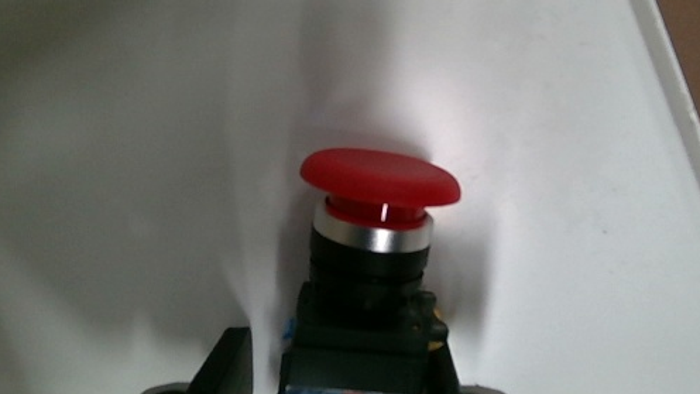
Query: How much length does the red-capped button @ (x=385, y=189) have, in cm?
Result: 3.8 cm, roughly.
